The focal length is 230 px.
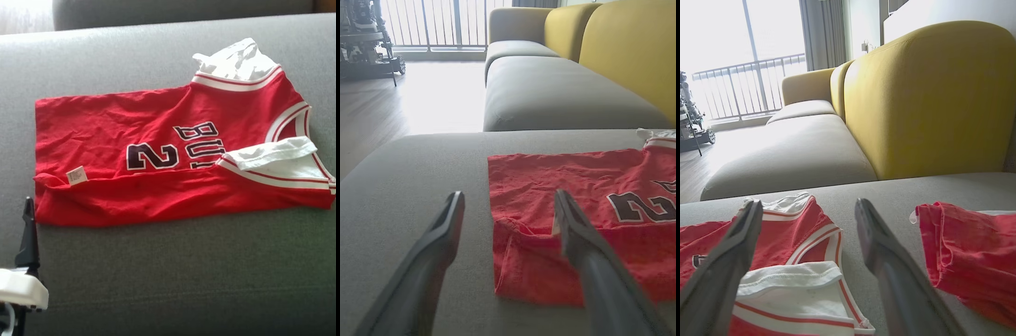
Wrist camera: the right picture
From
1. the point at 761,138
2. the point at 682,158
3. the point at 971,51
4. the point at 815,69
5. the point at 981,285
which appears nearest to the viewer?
the point at 981,285

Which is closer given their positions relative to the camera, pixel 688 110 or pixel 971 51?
pixel 971 51

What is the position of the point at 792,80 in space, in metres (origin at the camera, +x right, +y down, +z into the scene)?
(-0.609, -0.970, 2.517)

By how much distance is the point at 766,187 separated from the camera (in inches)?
26.31

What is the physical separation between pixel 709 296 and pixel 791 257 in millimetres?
243

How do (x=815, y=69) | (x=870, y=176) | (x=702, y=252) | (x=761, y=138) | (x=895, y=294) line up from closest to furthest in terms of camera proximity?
(x=895, y=294), (x=702, y=252), (x=870, y=176), (x=761, y=138), (x=815, y=69)

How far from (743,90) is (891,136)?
3.426 meters

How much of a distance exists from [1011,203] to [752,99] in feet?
12.036

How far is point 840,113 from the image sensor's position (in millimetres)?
1716

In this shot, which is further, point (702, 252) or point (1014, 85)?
point (1014, 85)

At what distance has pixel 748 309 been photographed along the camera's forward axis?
21.4 cm

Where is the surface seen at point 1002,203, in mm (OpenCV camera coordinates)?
(247, 58, 420)

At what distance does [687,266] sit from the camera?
278 mm

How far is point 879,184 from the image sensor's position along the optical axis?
0.507 metres

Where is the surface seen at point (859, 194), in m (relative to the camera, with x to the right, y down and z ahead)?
(0.021, 0.052, 0.457)

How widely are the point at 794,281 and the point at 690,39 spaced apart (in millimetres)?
4105

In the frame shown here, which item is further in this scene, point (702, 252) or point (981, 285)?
point (702, 252)

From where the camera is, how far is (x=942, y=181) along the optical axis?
51.3cm

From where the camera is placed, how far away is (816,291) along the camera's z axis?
0.804ft

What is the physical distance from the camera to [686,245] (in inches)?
12.70

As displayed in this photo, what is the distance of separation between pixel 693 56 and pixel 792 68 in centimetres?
152.1

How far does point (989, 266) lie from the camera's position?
22.4 centimetres

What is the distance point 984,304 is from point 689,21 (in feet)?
13.927
